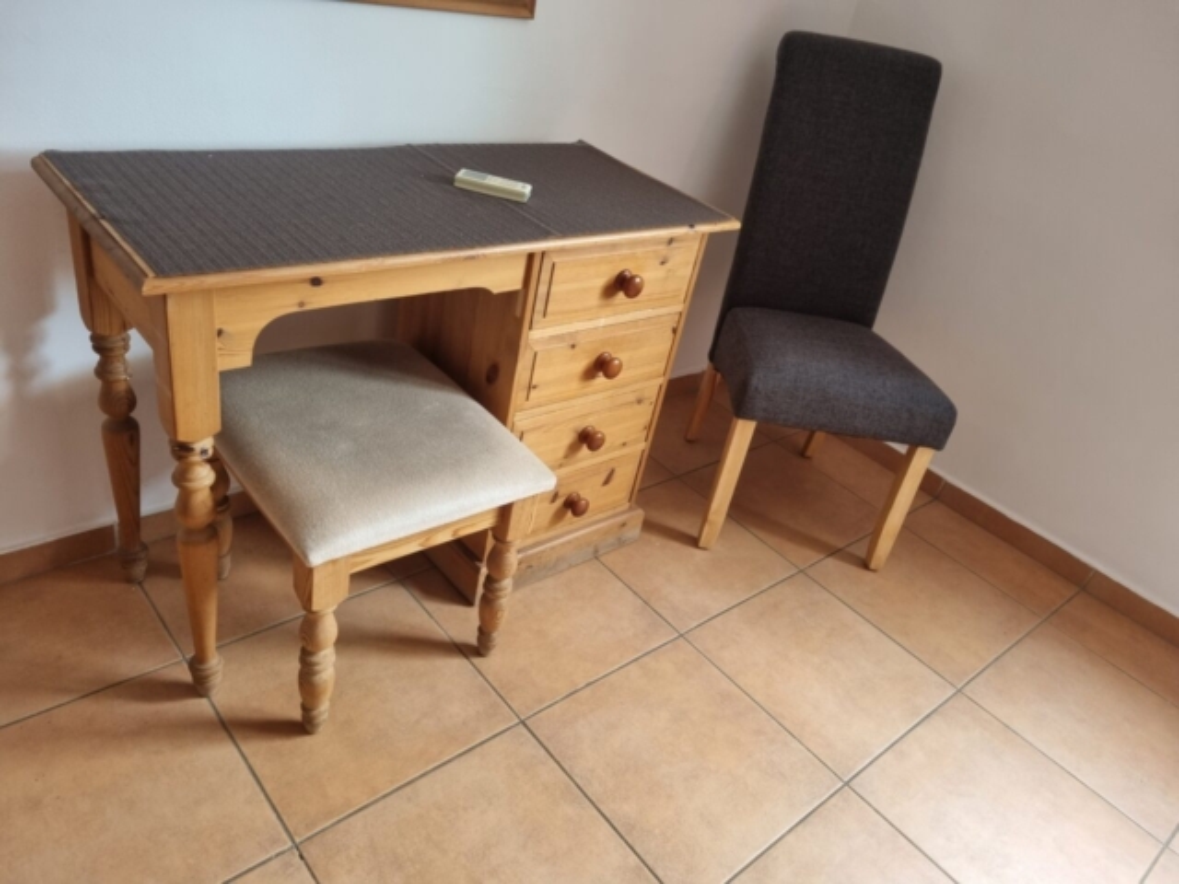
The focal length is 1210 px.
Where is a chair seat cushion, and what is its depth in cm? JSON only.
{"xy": [367, 448], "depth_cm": 163.7}
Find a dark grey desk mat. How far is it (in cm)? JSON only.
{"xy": [356, 203], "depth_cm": 165.5}
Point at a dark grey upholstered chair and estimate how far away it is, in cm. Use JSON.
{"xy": [828, 267], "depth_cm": 239.0}
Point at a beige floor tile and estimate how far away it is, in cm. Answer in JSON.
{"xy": [367, 708], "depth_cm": 179.9}
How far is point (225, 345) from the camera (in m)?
1.469
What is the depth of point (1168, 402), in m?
2.227
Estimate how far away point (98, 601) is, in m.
1.875
